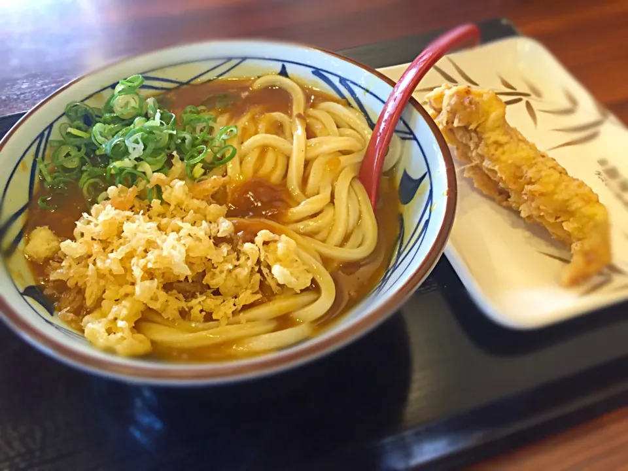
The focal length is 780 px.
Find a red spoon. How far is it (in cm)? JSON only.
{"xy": [403, 99], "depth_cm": 33.4}
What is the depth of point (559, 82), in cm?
43.0
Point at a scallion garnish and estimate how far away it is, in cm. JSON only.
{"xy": [131, 144], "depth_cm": 33.3}
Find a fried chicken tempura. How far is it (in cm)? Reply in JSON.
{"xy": [523, 177], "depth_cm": 35.6}
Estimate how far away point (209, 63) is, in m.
0.380
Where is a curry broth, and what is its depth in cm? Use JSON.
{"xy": [237, 207], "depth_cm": 34.1}
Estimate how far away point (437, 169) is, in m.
0.315
